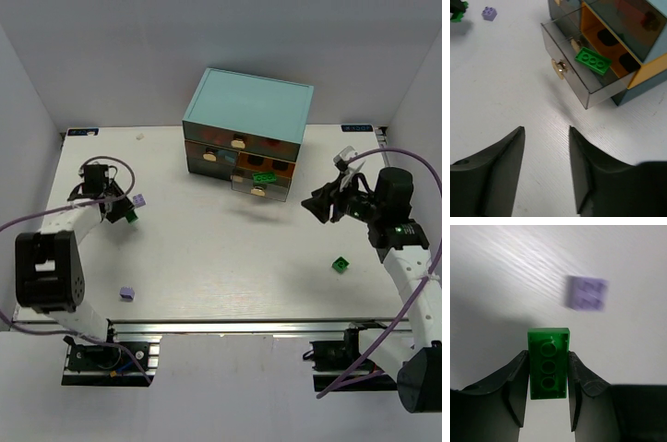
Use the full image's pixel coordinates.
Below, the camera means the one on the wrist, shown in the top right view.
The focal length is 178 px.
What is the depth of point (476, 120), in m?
0.415
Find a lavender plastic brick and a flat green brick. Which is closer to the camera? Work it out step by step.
Lavender plastic brick: pixel (489, 13), depth ≈ 51.8 cm
Flat green brick: pixel (593, 60), depth ≈ 33.7 cm
Depths: 33.7 < 51.8
Closer: flat green brick
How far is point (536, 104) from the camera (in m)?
0.418
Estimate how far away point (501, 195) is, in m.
0.088
